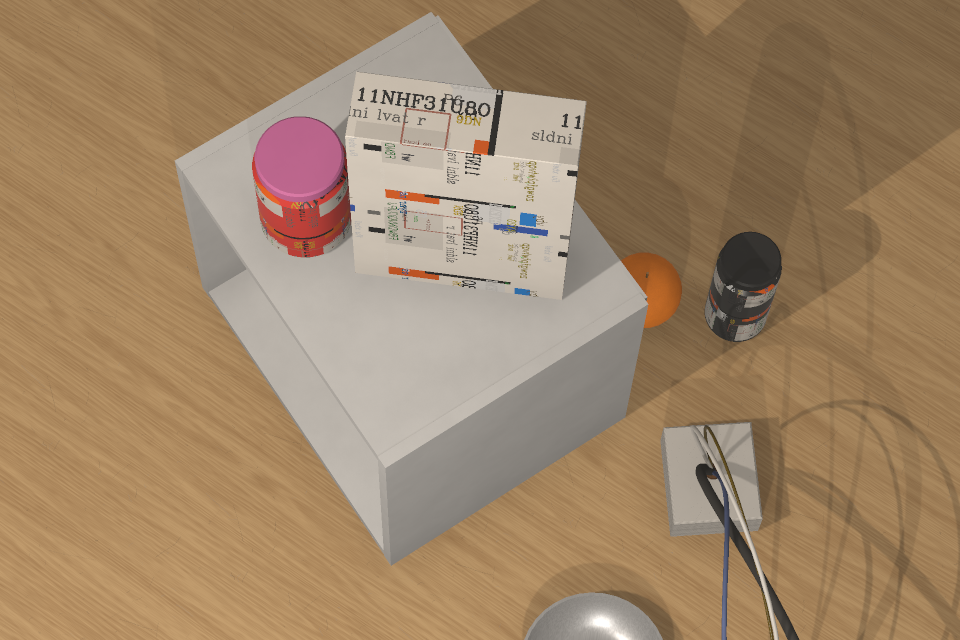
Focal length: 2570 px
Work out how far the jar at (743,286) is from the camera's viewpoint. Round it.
Maybe 2.5 meters.
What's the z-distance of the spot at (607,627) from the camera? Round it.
2.5 meters from the camera.
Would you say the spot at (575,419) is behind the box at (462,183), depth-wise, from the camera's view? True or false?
true
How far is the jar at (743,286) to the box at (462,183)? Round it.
~0.5 meters
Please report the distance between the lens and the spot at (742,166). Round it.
Around 2.7 meters.
